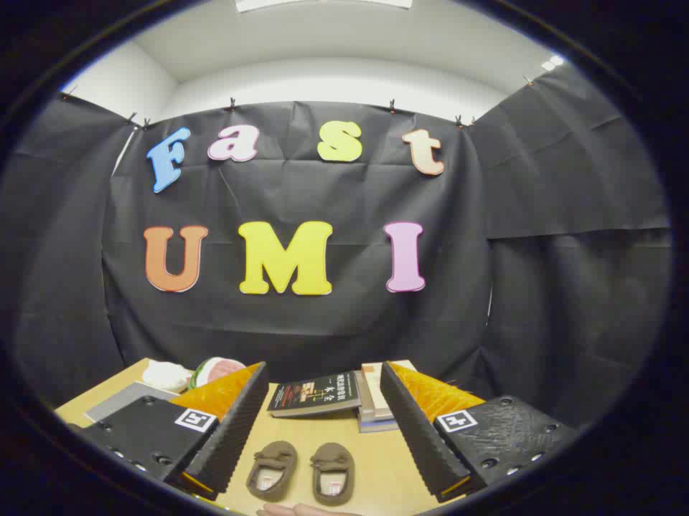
1. What's the camera depth reading for the dark book @ 314,394 (millimetres)? No need to be exact. Answer in JSON.
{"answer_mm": 544}
2. What's the camera depth reading for the point at 431,274 (millimetres)? No need to be exact. Answer in JSON.
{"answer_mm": 895}
3. What's the camera depth reading for the point at 321,293 (millimetres)? No need to be exact. Answer in JSON.
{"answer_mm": 845}
4. What's the camera depth reading for the point at 240,329 (millimetres)? No need to be exact. Answer in JSON.
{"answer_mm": 786}
5. What's the camera depth reading for the point at 186,294 (millimetres)? No need to be exact. Answer in JSON.
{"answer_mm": 758}
6. What's the camera depth reading for the point at 230,201 (millimetres)? No need to be exact. Answer in JSON.
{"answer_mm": 803}
7. Tell me how far into the scene the point at 452,198 sits, measured from the camera. Measure in millimetres. No need to be exact. Answer in JSON.
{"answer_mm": 916}
8. So how far away from us is the point at 290,181 in this picture (millimetres)? No need to be exact. Answer in JSON.
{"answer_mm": 848}
